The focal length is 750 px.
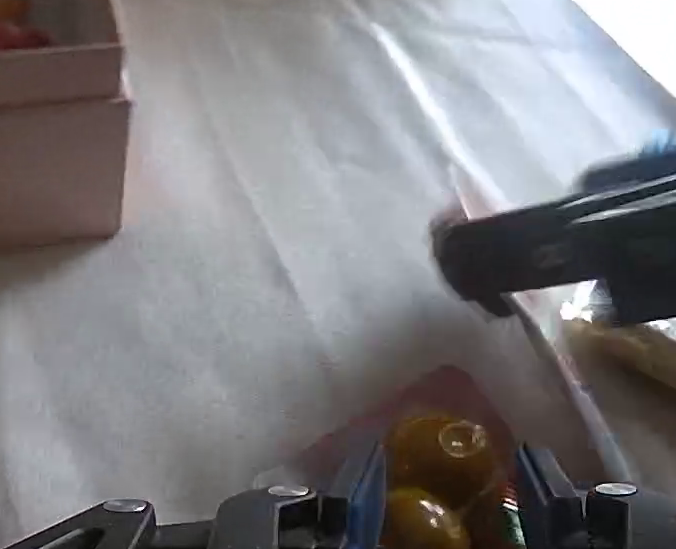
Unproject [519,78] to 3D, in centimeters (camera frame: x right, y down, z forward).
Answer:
(9.2, -10.2, 37.1)

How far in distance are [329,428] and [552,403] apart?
0.232ft

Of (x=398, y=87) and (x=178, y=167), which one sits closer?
(x=178, y=167)

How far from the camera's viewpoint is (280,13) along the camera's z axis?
0.357 meters

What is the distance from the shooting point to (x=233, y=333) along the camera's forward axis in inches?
8.32

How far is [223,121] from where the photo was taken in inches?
11.12

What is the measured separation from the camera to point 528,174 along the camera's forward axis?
30.7 cm

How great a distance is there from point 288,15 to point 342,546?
30.7 cm

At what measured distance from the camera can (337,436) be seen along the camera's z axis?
0.194 meters

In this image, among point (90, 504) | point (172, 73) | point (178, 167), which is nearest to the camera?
point (90, 504)

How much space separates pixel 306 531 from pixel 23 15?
0.268 m

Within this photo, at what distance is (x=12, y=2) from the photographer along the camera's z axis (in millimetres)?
278

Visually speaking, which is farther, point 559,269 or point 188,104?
point 188,104

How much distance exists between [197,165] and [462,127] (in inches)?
4.82

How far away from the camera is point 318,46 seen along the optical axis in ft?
1.115

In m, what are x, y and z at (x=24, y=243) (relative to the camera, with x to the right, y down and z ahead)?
(-0.094, -0.009, 0.210)

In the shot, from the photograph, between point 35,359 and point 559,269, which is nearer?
point 559,269

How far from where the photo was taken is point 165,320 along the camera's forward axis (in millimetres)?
209

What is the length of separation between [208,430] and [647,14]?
2.495m

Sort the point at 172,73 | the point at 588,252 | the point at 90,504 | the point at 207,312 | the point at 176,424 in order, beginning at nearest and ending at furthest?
the point at 588,252 → the point at 90,504 → the point at 176,424 → the point at 207,312 → the point at 172,73

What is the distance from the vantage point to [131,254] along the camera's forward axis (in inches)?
8.78

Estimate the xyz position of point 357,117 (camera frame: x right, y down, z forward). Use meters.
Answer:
(0.007, -0.065, 0.306)

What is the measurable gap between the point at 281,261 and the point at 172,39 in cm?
13.9
